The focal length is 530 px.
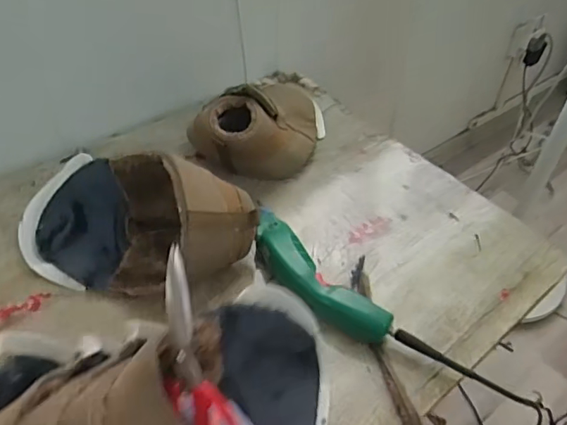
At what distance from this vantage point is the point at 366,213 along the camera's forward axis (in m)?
0.746

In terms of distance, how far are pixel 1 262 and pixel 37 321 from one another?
0.107 m

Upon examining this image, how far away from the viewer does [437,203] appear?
2.523 ft

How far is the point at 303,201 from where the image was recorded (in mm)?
762

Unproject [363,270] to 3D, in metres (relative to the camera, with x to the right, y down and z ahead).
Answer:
(0.102, 0.073, 0.663)

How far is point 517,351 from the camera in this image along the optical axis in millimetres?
1202

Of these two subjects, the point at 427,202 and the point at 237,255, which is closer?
the point at 237,255

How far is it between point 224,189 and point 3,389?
30.6 cm

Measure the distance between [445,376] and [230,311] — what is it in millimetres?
265

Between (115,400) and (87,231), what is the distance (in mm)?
366

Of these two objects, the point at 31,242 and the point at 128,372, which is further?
the point at 31,242

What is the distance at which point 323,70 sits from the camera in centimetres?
144.9

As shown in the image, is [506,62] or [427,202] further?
[506,62]

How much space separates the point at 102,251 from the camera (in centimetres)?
65.5

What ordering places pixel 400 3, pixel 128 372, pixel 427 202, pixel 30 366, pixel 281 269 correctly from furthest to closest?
pixel 400 3 > pixel 427 202 > pixel 281 269 > pixel 30 366 > pixel 128 372

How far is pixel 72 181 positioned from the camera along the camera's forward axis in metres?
0.671

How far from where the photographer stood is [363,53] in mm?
1402

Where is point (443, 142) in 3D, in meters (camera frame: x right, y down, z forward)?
(0.578, -0.253, 1.880)

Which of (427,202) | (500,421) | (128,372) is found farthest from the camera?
(500,421)

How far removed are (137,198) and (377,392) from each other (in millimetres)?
359

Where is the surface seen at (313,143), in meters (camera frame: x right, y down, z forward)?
(0.049, -0.110, 0.843)

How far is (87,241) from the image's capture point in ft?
2.197

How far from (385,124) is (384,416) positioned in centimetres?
102.5
